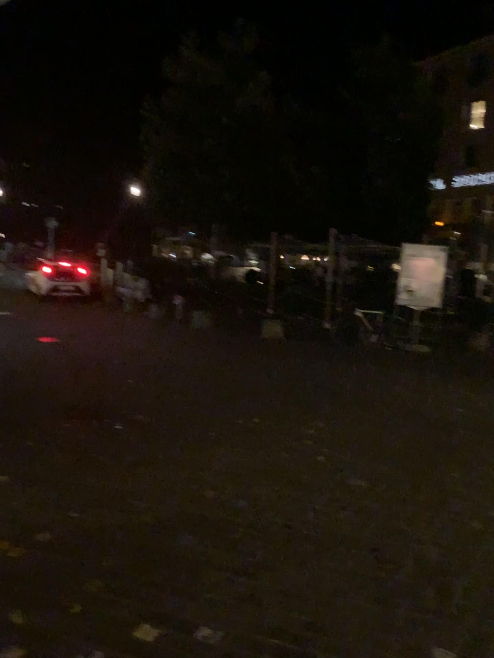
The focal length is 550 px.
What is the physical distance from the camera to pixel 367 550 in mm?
3164

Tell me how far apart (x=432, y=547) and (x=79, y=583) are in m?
2.00

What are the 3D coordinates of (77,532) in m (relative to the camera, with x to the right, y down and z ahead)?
(-0.99, 1.24, 3.23)

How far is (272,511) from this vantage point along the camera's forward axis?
3.64m

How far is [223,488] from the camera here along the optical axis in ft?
13.1

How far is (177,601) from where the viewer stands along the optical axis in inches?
102

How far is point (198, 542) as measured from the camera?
10.4ft

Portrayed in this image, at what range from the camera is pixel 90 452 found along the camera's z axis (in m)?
4.62

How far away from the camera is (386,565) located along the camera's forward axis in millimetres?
3008

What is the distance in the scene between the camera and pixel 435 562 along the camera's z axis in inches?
121

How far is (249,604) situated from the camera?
262cm

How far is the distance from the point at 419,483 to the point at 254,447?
57.9 inches

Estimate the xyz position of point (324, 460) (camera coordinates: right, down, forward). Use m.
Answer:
(0.67, 1.18, 4.68)

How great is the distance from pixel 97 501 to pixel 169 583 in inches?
44.0

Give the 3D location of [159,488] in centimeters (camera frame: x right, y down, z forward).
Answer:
(-62, 120, 394)
